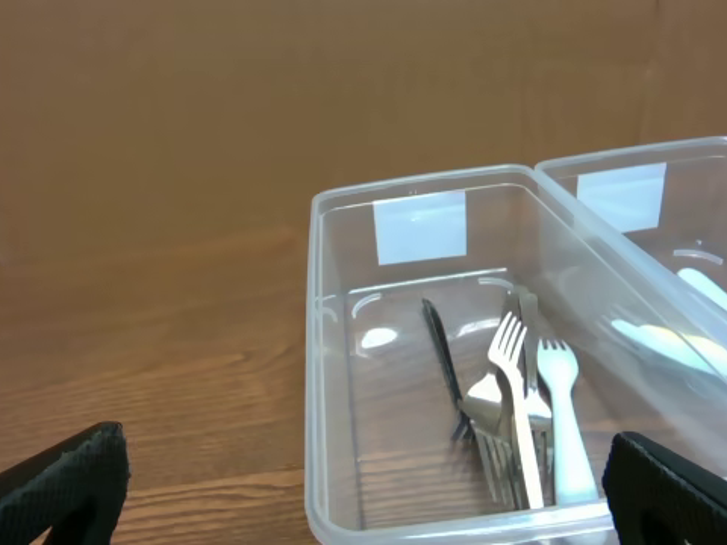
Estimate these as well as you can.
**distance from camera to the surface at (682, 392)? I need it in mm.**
306

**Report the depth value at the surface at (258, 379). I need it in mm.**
373

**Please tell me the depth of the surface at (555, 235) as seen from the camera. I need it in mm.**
370

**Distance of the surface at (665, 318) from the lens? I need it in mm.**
253

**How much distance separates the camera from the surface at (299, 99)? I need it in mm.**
547

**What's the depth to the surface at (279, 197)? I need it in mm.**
601

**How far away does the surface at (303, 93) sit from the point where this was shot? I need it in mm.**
544

